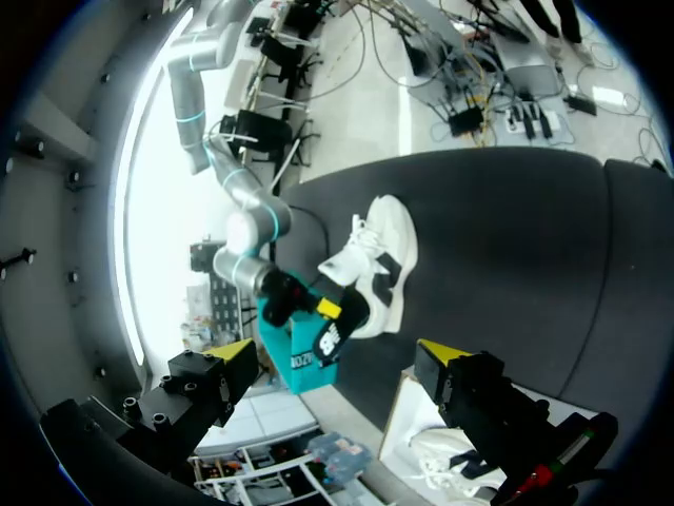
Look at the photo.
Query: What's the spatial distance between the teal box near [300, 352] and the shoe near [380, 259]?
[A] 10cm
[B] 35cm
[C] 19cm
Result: B
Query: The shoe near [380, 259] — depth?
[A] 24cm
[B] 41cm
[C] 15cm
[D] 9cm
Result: B
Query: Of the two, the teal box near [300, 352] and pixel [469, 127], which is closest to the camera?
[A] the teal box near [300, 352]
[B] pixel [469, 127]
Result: A
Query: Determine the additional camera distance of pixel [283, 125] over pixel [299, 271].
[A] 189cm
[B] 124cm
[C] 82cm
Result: B
